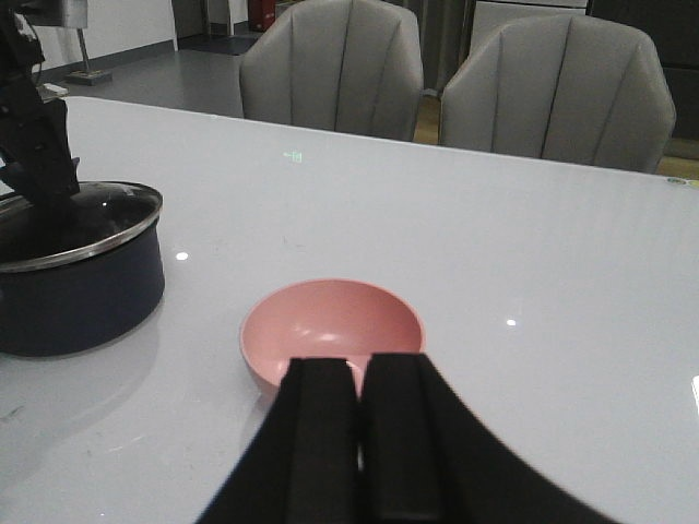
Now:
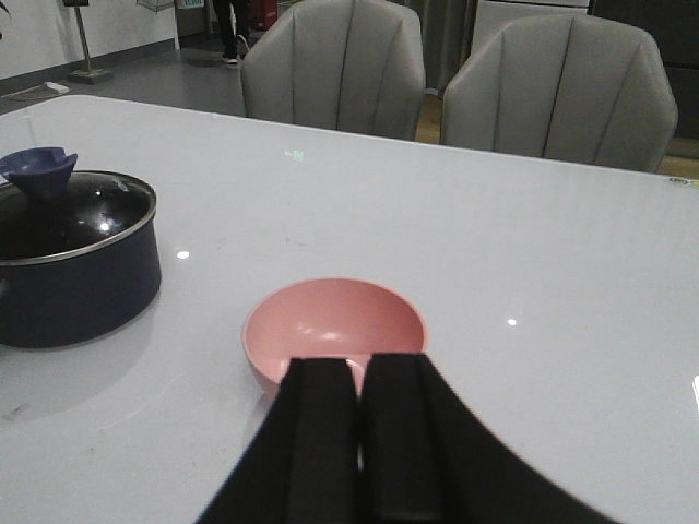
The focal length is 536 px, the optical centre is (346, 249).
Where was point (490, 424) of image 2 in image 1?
[489, 425]
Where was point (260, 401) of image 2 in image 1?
[257, 402]
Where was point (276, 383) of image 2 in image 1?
[274, 385]
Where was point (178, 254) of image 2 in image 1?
[177, 256]
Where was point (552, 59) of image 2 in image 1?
[550, 60]
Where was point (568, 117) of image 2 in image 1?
[566, 117]
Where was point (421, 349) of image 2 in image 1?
[419, 349]
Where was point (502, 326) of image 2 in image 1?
[501, 327]
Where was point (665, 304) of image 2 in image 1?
[664, 304]
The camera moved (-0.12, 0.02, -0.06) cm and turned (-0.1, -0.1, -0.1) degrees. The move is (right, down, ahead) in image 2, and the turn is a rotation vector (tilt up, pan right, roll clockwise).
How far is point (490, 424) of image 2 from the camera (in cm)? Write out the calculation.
In image 1: (489, 425)
Lens distortion: small
With the camera's turn undone = (489, 425) rotated by (0.1, 0.1, 0.1) degrees = (490, 424)
Disparity in x = 490 - 490 = 0 px, too small to triangulate
Estimated depth ≈ 39.6 cm
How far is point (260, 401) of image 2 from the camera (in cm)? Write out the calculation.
In image 1: (257, 402)
Lens distortion: small
With the camera's turn undone = (257, 402) rotated by (0.1, 0.1, 0.1) degrees = (258, 401)
Disparity in x = 258 - 260 = -2 px, too small to triangulate
Estimated depth ≈ 40.8 cm
